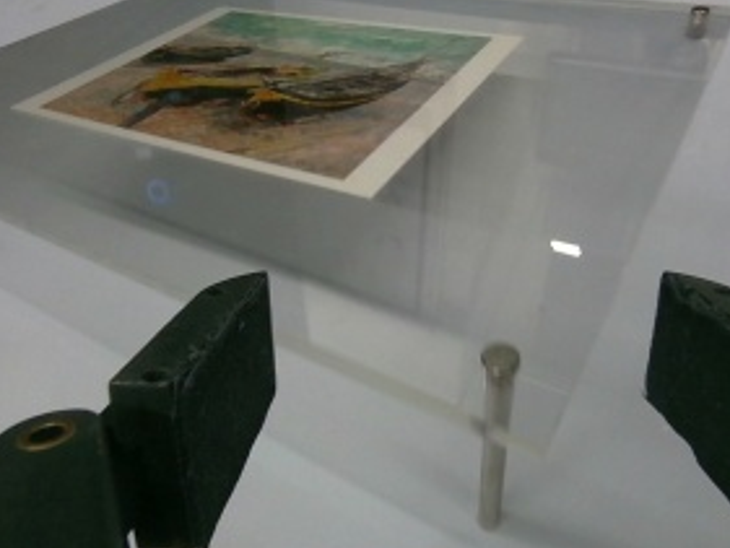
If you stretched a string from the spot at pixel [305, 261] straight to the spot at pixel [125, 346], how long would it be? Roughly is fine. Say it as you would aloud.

Eight centimetres.

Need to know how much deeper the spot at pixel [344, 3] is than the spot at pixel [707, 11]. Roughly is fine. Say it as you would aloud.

Six centimetres.

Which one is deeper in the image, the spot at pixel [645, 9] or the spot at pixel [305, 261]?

The spot at pixel [645, 9].

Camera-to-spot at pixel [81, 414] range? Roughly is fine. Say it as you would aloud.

Seven centimetres.

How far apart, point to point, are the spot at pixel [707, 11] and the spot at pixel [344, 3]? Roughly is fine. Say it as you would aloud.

Eighteen centimetres.

